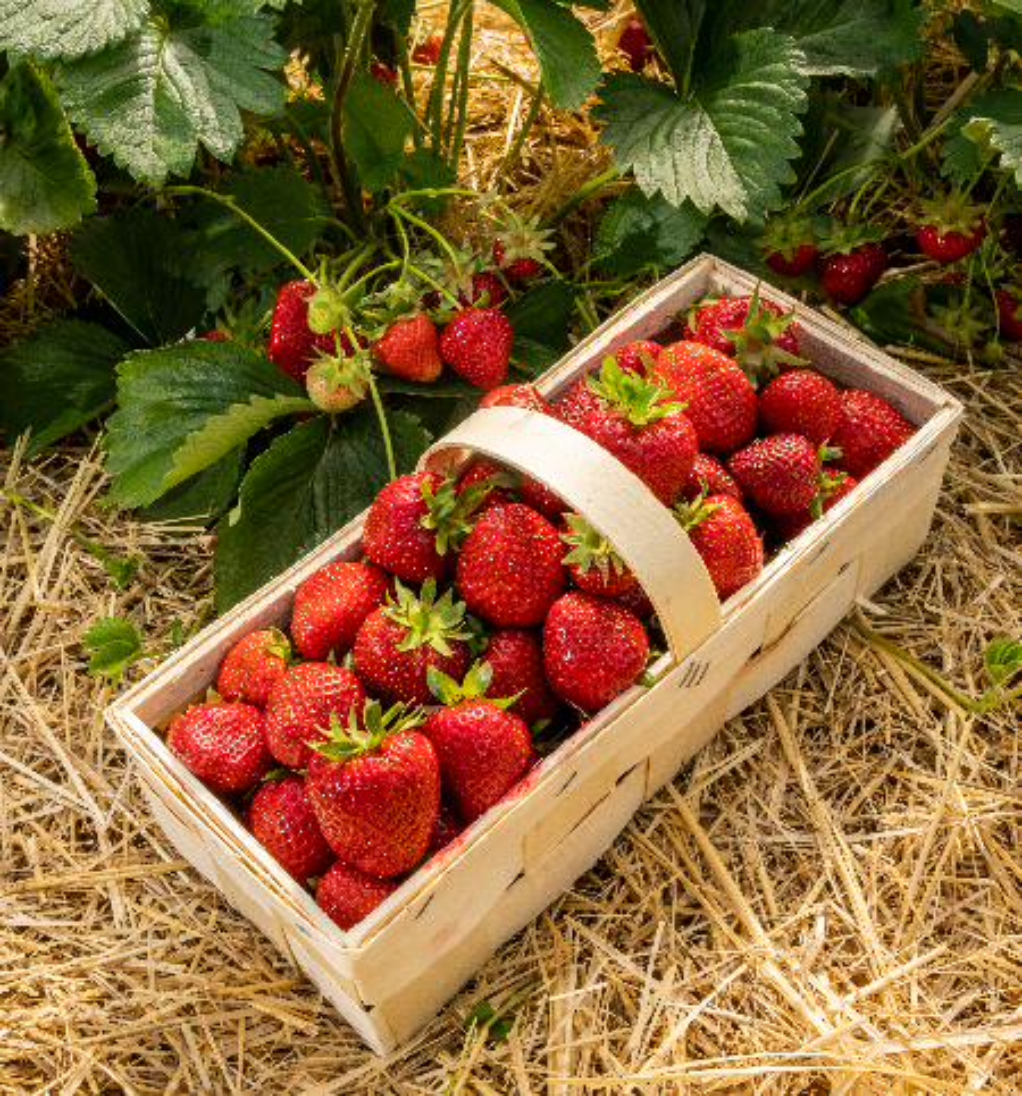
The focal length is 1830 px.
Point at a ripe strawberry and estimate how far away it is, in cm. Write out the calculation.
Location: (375, 790)
Edge pixels: (373, 702), (378, 874)
Apparent span = sqrt((378 - 373)^2 + (874 - 702)^2) = 172 px
True span ≈ 5.3 cm
Depth = focal length * true span / apparent span = 1830 * 5.3 / 172 = 56.4 cm
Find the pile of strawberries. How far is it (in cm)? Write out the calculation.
Location: (514, 602)
Edge pixels: (248, 820), (807, 371)
Apparent span = sqrt((807 - 248)^2 + (820 - 371)^2) = 717 px
True span ≈ 23.7 cm
Depth = focal length * true span / apparent span = 1830 * 23.7 / 717 = 60.5 cm
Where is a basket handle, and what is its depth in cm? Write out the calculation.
Location: (598, 509)
Edge pixels: (475, 411), (721, 616)
Apparent span = sqrt((721 - 475)^2 + (616 - 411)^2) = 320 px
True span ≈ 10.0 cm
Depth = focal length * true span / apparent span = 1830 * 10.0 / 320 = 57.2 cm
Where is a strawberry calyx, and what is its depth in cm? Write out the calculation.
Location: (371, 734)
Edge pixels: (312, 747), (421, 709)
Apparent span = sqrt((421 - 312)^2 + (747 - 709)^2) = 115 px
True span ≈ 3.5 cm
Depth = focal length * true span / apparent span = 1830 * 3.5 / 115 = 55.7 cm
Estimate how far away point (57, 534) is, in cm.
77.2
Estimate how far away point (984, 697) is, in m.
0.703
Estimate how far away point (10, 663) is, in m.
0.733
